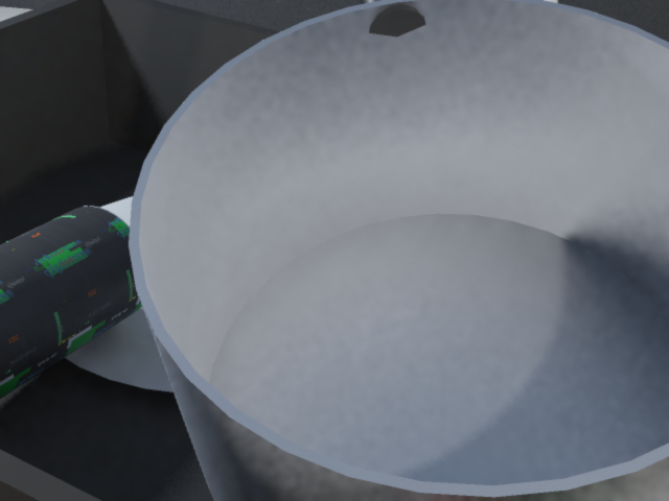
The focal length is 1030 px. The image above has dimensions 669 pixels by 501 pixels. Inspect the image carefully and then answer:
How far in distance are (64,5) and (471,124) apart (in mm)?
400

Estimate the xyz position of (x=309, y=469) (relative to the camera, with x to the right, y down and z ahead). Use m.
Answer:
(-0.006, 0.054, 0.254)

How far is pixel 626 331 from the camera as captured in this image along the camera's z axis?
406 mm

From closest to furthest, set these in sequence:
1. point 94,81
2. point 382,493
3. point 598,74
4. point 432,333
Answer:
1. point 382,493
2. point 598,74
3. point 432,333
4. point 94,81

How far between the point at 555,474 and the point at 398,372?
7.1cm

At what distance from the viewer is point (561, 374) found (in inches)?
15.54

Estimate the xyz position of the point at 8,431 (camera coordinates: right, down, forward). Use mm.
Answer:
(-163, 91, 514)

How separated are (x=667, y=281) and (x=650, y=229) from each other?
22 millimetres

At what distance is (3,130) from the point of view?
0.69 m

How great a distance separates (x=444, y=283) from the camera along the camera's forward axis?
42.7cm

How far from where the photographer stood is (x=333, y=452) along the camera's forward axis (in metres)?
0.38

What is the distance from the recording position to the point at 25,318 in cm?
48.3

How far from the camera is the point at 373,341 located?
0.41 m

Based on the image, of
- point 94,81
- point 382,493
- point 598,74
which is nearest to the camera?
point 382,493

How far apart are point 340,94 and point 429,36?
4.0cm

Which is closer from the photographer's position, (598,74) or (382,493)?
(382,493)

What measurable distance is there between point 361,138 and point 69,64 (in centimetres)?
38.6

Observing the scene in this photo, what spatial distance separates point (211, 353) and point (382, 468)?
0.08m

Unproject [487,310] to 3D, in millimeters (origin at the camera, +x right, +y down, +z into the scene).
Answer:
(62, 24, 416)

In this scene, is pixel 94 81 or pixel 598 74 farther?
pixel 94 81

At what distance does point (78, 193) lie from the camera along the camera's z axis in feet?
2.38

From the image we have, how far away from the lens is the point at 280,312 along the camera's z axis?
42.1 centimetres
